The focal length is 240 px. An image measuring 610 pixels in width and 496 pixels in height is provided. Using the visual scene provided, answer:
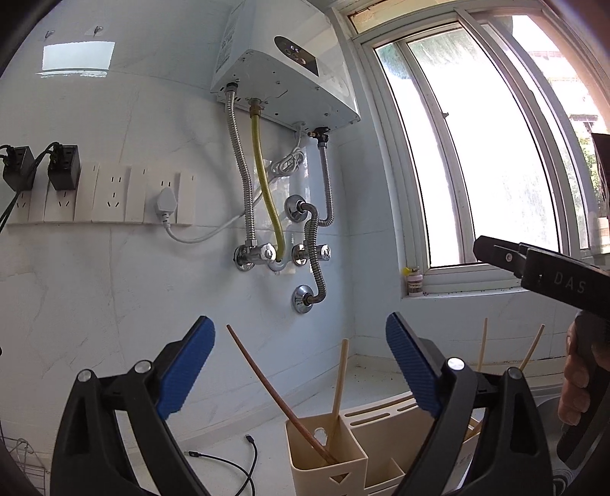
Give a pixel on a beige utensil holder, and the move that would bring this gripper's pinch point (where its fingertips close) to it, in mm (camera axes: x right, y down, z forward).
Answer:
[305, 454], offset (4, 171, 48)

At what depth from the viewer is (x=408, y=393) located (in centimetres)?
20.5

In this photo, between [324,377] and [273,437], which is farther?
[324,377]

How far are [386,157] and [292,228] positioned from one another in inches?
15.01

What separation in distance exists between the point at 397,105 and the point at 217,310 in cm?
82.2

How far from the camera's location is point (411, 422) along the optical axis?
173mm

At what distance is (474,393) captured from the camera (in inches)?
2.08

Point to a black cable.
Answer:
(229, 462)

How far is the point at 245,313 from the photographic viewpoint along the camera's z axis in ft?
1.361

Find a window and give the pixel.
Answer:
[477,153]

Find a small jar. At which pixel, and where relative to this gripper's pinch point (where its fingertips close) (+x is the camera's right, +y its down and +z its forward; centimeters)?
(414, 281), offset (30.1, 3.1, 44.6)

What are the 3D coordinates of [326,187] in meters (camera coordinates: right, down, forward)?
(0.058, -0.159, 0.528)

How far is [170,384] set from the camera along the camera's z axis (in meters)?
0.067

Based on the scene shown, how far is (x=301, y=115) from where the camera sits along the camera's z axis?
478 millimetres

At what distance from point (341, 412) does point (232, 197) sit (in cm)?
38.3

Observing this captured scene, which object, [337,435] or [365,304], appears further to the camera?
[365,304]

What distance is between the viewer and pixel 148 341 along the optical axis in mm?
280

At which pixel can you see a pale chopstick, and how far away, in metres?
(340, 382), 0.208 metres

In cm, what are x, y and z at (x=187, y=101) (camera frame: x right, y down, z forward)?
(-22.3, -30.0, 34.1)

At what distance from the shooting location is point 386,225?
611 mm

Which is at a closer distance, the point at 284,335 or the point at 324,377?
the point at 284,335

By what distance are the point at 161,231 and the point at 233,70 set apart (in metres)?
0.305

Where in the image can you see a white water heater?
(290,65)
